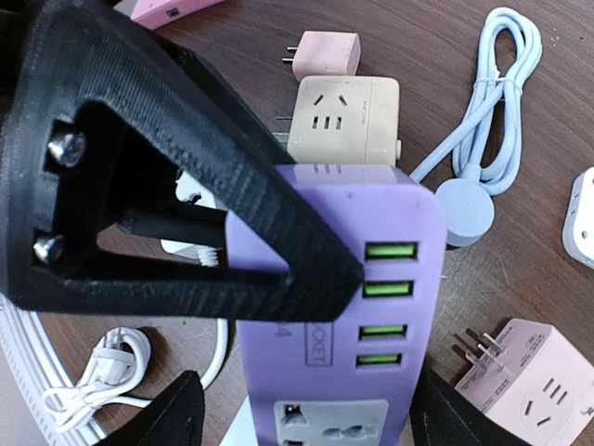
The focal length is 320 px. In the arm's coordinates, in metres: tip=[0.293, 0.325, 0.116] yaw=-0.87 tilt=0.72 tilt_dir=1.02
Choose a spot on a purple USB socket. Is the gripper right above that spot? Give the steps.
Purple USB socket: pixel (335, 383)
Spot straight below the gripper: (306, 389)
Gap right in the picture: about 0.012 m
Gap up in the picture: about 0.007 m
Picture right, in the arm's axes = (cos(yaw), sin(yaw)) = (cos(-0.87), sin(-0.87)) = (0.645, -0.764)
Picture up, in the arm's axes = (-sin(yaw), cos(yaw)) = (0.764, 0.645)
Move = gap right * picture right + gap up * picture up = 0.012 * (0.645, -0.764) + 0.007 * (0.764, 0.645) = (0.013, -0.005) m
Target = tip + move = (0.293, 0.325) + (0.013, -0.005) = (0.306, 0.320) m
Length of the move = sqrt(0.013^2 + (-0.005)^2) = 0.014 m
Lined up (within 0.02 m)? 0.014 < 0.02, so yes
